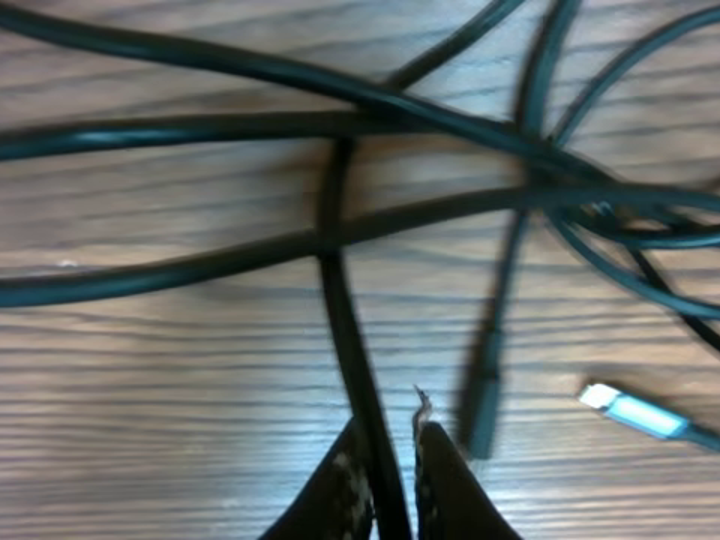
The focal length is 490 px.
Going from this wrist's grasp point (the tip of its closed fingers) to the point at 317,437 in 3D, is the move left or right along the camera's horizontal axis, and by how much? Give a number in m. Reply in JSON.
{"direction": "left", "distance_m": 0.020}

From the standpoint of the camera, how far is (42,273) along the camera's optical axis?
13.9cm

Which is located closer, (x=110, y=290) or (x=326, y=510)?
(x=326, y=510)

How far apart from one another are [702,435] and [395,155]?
133 mm

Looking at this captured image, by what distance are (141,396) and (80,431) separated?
0.02 metres

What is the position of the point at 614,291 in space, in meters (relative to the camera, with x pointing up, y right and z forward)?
(-0.006, 0.073, 0.135)

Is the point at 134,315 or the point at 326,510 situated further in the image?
the point at 134,315

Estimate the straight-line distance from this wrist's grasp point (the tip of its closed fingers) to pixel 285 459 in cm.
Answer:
7.0

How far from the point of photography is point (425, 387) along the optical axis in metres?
0.14

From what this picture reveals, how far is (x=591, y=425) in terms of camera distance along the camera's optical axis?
147 millimetres

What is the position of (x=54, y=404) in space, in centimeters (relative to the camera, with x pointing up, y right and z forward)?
(-4.0, -8.9, 15.0)

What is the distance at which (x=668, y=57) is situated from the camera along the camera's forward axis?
11.7cm

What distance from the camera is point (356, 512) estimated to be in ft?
0.23

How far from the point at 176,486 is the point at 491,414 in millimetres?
101

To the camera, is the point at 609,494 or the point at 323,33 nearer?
the point at 323,33

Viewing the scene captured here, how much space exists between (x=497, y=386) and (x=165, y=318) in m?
0.10

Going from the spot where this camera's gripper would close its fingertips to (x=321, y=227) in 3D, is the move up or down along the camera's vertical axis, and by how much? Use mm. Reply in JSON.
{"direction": "up", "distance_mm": 45}

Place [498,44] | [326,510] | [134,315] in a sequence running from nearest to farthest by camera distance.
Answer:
[326,510] < [498,44] < [134,315]

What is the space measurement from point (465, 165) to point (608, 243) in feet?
0.15

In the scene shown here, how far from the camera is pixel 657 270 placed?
13.2 cm

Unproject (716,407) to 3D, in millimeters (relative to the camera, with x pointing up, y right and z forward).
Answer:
(-44, 113, 144)

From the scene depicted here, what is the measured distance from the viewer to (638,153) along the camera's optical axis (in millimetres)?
124

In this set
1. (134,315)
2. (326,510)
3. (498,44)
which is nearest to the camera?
(326,510)

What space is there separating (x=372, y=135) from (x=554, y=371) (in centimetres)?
8.7

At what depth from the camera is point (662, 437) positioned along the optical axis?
148mm

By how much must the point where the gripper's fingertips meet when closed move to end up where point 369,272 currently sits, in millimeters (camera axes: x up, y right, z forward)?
(33, -4, 41)

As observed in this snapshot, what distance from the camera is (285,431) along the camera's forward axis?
0.494ft
